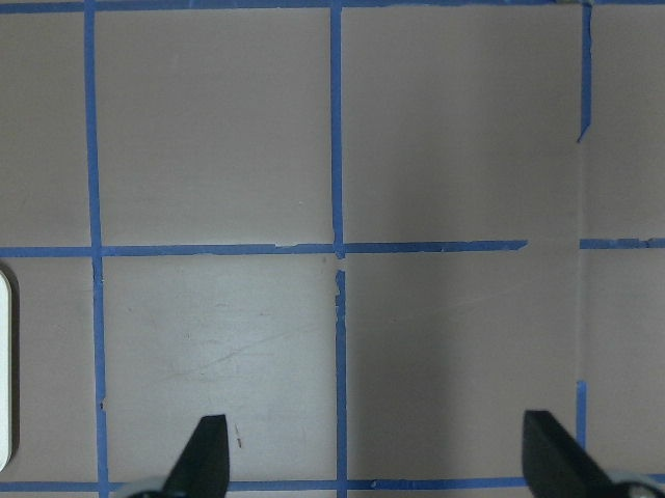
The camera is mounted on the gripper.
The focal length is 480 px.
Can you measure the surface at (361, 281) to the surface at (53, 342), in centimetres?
approximately 31.3 cm

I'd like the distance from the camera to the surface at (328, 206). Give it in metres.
approximately 0.474 m

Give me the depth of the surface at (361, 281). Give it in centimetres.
approximately 47.7 cm

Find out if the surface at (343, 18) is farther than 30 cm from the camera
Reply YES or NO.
YES

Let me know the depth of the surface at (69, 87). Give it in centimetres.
approximately 46.9 cm

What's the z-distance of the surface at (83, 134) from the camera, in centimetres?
approximately 47.1 cm

